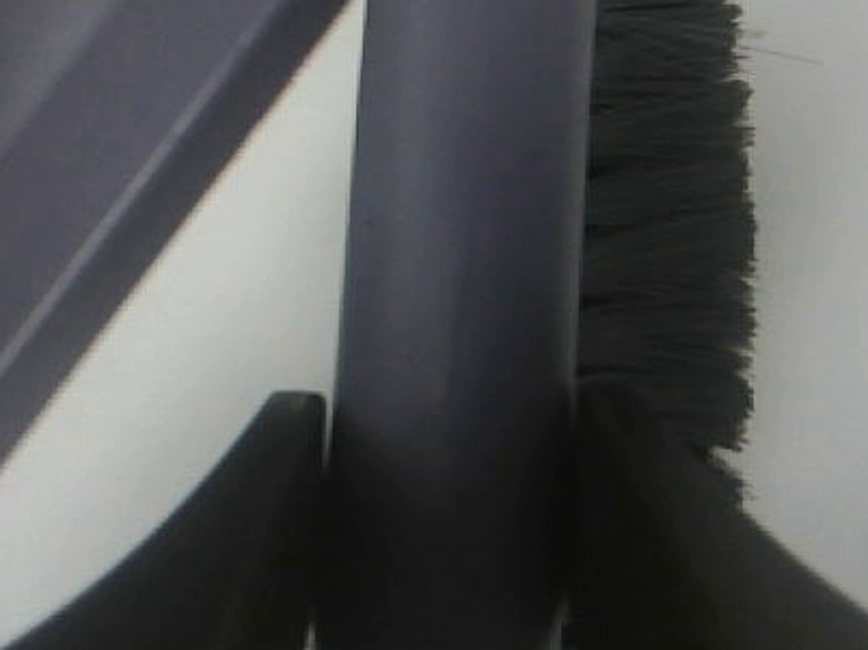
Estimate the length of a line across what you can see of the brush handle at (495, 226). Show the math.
Physical size ~ 2.4 cm
Edges: (351, 218), (579, 231)
Size in the image = sqrt((579 - 351)**2 + (231 - 218)**2) = 228 px
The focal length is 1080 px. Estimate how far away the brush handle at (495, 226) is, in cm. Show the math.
Distance = focal length * physical size / size in the image = 1080 * 2.4 / 228 = 11.4 cm
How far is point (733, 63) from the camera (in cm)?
19.0
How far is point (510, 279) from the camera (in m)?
0.106
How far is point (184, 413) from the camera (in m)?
0.185
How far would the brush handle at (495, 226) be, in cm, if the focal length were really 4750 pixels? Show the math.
Distance = focal length * physical size / size in the image = 4750 * 2.4 / 228 = 50.0 cm
